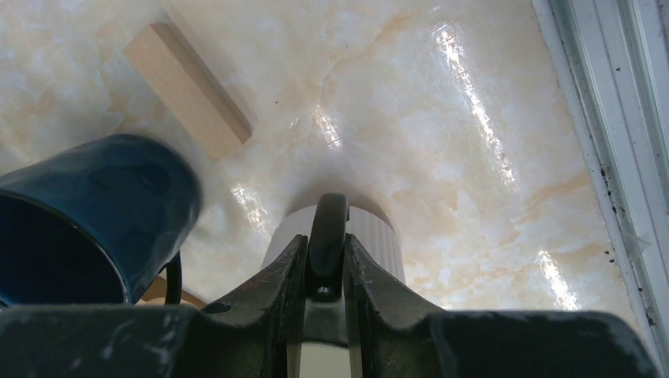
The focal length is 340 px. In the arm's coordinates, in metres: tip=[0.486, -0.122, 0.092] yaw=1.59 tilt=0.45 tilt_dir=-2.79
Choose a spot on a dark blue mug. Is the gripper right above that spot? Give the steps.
Dark blue mug: pixel (101, 205)
Going straight down, the gripper lands at: (344, 177)
Error right in the image ~ -0.105 m
Error up in the image ~ 0.009 m, after correcting for the viewing angle (in raw pixels, the point is below the landing spot)
Image right, in the arm's axes = (cos(yaw), sin(yaw)) = (cos(1.59), sin(1.59)) = (-0.019, 1.000)
Image up, in the arm's axes = (-sin(yaw), cos(yaw)) = (-1.000, -0.019)
Move = error right * image right + error up * image up = -0.105 * (-0.019, 1.000) + 0.009 * (-1.000, -0.019) = (-0.007, -0.105) m
Target = tip + move = (0.486, -0.122) + (-0.007, -0.105) = (0.479, -0.227) m
Distance to move = sqrt((-0.007)**2 + (-0.105)**2) = 0.105 m
Lined up (within 0.02 m)? 0.105 >= 0.02, so no
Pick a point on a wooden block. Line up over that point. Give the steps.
Wooden block: pixel (156, 54)
Going straight down, the gripper lands at: (344, 177)
Error right in the image ~ -0.098 m
Error up in the image ~ 0.071 m
Image right, in the arm's axes = (cos(yaw), sin(yaw)) = (cos(1.59), sin(1.59)) = (-0.019, 1.000)
Image up, in the arm's axes = (-sin(yaw), cos(yaw)) = (-1.000, -0.019)
Move = error right * image right + error up * image up = -0.098 * (-0.019, 1.000) + 0.071 * (-1.000, -0.019) = (-0.069, -0.099) m
Target = tip + move = (0.486, -0.122) + (-0.069, -0.099) = (0.417, -0.221) m
Distance to move = sqrt((-0.069)**2 + (-0.099)**2) = 0.121 m
Lined up already (within 0.02 m)? 0.121 >= 0.02, so no
